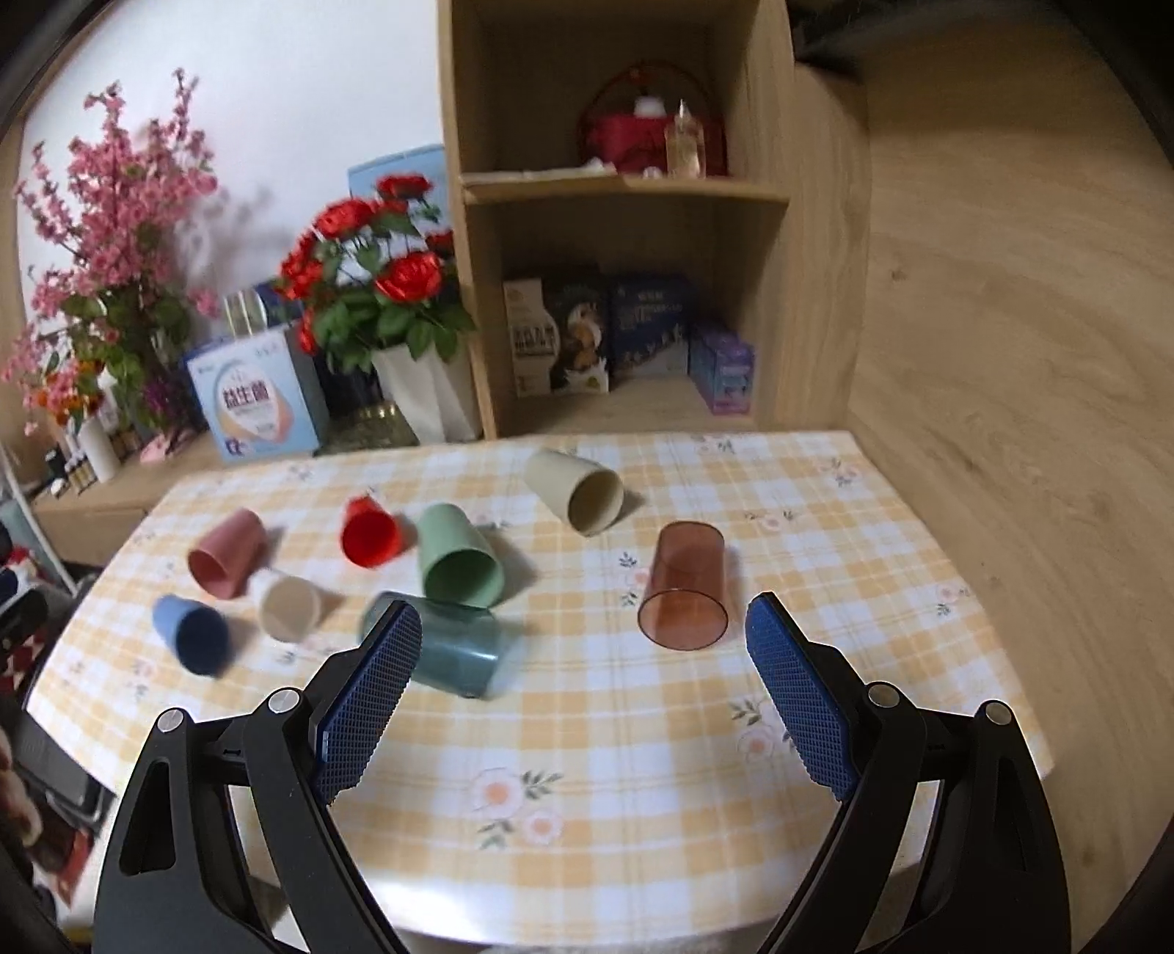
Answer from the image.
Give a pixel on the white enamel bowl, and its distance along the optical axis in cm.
no white enamel bowl in this image
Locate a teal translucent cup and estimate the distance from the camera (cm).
(451,649), 27.8 cm
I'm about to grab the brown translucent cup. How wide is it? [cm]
~5.7 cm
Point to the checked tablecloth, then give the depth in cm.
(624,742), 27.3 cm
